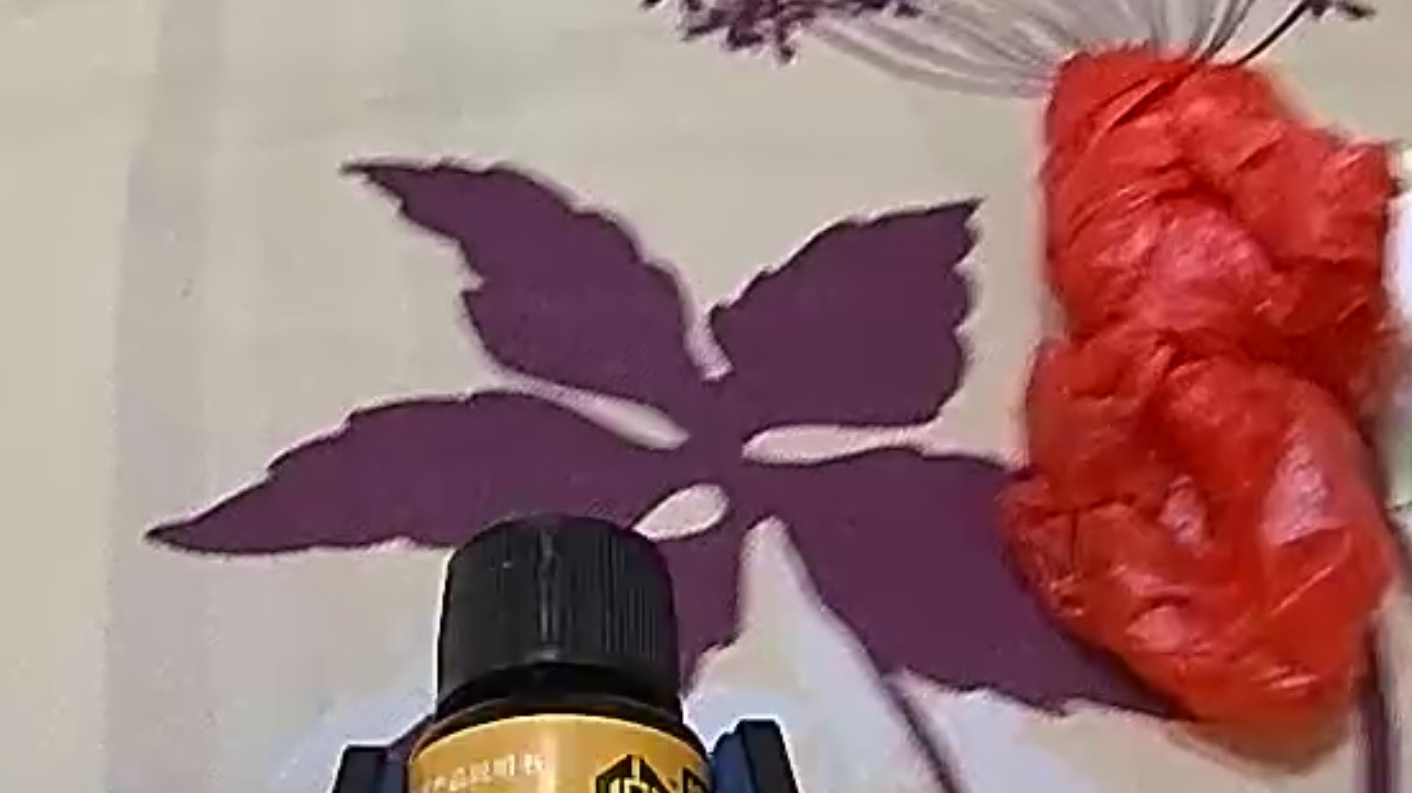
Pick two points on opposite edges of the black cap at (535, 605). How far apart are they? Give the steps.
Actual size ~ 1.8 cm
Edge pixels: (444, 604), (674, 609)
Apparent size = sqrt((674 - 444)**2 + (609 - 604)**2) = 230 px
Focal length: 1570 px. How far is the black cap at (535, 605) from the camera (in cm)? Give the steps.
Depth = focal length * actual size / apparent size = 1570 * 1.8 / 230 = 12.3 cm
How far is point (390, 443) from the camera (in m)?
0.20
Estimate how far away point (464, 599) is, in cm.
12.4
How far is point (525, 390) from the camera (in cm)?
21.1
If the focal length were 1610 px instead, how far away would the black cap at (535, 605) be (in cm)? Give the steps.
Depth = focal length * actual size / apparent size = 1610 * 1.8 / 230 = 12.6 cm
